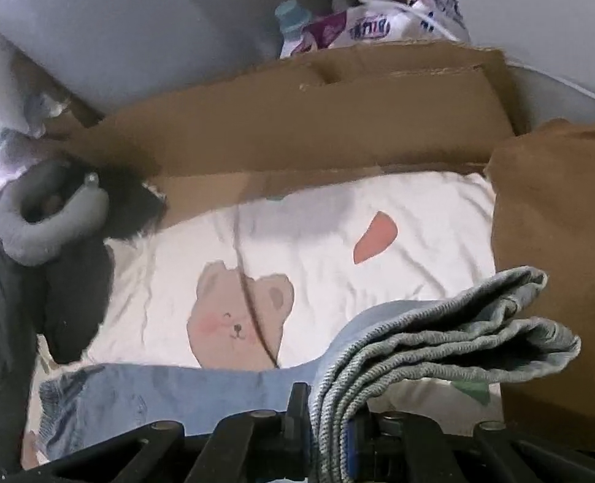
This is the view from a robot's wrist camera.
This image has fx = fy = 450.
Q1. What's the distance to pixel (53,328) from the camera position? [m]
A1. About 0.889 metres

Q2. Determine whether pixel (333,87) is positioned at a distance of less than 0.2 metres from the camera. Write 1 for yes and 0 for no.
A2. 0

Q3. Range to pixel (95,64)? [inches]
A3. About 28.9 inches

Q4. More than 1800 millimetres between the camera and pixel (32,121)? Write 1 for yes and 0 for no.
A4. 0

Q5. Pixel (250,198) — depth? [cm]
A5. About 83.8 centimetres

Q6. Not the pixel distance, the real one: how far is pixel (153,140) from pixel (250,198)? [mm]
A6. About 245 millimetres

